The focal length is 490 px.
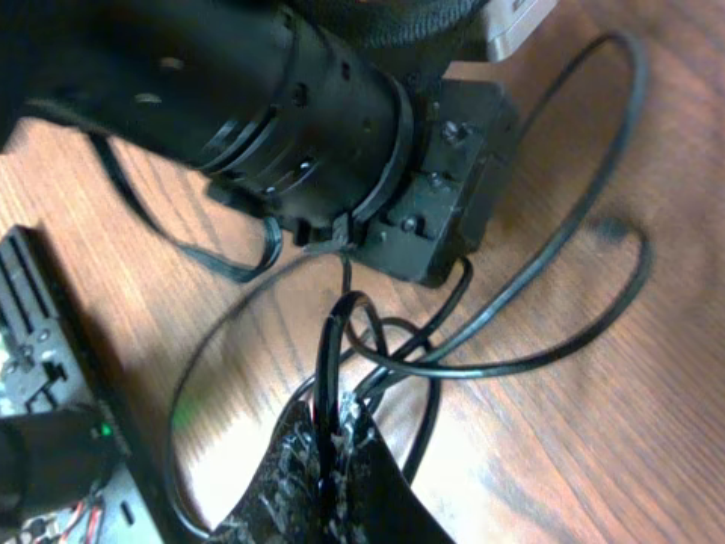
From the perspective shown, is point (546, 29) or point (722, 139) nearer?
point (722, 139)

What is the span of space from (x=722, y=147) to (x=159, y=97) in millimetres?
278

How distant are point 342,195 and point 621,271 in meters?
0.186

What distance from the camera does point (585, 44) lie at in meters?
0.294

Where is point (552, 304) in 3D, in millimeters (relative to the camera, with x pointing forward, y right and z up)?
(274, 101, -17)

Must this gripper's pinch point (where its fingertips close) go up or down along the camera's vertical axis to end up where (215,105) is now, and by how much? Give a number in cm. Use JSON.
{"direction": "up", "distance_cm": 7.3}

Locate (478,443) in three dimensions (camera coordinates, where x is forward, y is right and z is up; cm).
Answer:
(27.3, 6.2, -9.3)

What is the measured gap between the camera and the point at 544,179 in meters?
0.287

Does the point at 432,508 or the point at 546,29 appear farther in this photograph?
the point at 546,29

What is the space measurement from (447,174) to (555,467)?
0.183 metres

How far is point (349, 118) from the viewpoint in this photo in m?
0.135

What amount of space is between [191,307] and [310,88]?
0.844 feet

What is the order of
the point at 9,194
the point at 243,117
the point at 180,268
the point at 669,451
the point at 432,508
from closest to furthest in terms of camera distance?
1. the point at 243,117
2. the point at 669,451
3. the point at 432,508
4. the point at 180,268
5. the point at 9,194

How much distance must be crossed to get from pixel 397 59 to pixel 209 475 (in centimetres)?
28.0

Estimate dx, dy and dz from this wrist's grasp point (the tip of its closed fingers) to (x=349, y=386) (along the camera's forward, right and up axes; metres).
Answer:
(0.202, 0.001, -0.034)

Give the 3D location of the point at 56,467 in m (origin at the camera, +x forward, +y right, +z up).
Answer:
(0.270, -0.179, -0.115)

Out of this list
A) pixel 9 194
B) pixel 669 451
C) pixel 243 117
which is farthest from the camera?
pixel 9 194

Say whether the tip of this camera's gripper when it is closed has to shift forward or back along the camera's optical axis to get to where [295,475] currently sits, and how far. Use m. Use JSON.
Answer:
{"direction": "back", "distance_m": 0.025}

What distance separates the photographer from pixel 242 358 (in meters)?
0.324

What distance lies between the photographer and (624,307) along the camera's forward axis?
263 millimetres

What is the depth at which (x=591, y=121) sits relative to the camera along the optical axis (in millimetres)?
285

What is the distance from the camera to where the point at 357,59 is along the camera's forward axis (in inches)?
5.61

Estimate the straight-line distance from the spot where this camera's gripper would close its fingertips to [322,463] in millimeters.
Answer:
21

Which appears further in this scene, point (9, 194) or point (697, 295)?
point (9, 194)

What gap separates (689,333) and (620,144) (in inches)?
4.09

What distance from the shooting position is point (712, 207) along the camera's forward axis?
0.855 feet

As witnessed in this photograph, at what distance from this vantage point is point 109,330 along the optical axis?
1.193 feet
